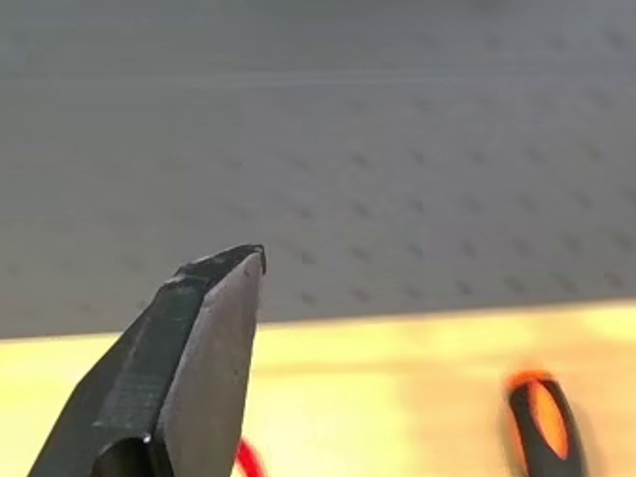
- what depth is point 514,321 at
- 34 cm
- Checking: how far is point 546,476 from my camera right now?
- 26 cm
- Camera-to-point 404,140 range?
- 29 cm
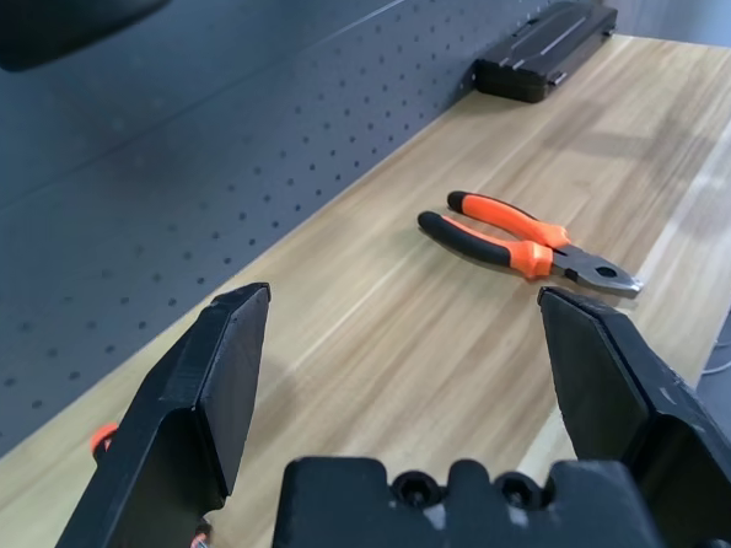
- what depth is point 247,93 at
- 31 cm
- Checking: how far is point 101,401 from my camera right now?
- 29 cm
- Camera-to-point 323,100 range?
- 35 cm
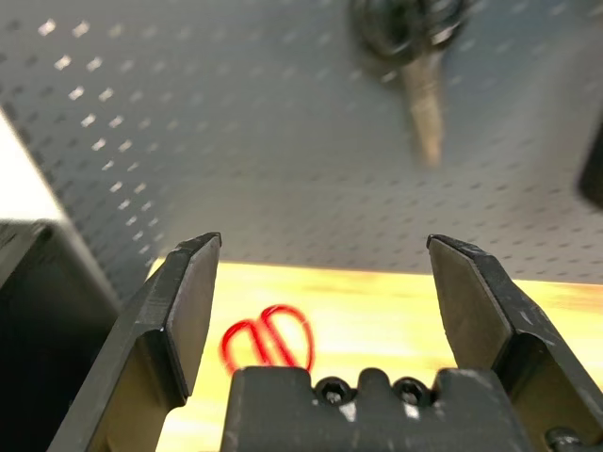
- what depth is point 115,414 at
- 7 cm
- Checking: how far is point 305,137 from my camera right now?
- 30 cm
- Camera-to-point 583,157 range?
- 30 cm
